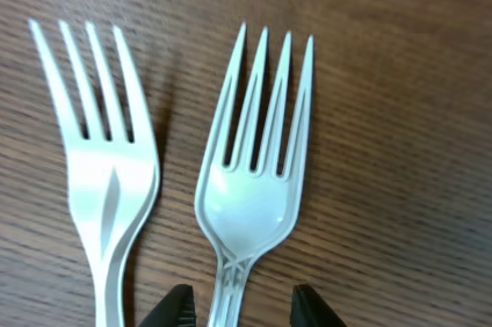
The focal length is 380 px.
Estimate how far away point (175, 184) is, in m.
0.112
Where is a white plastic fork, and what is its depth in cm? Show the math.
Location: (113, 164)
Endpoints: (67, 191), (159, 172)
Size in pixels = sqrt((159 - 67)**2 + (191 - 172)**2) = 94 px
Real size ~ 2.8 cm
Depth = focal length * real size / size in pixels = 380 * 2.8 / 94 = 11.3 cm
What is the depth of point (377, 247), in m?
0.114
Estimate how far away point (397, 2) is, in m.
0.100
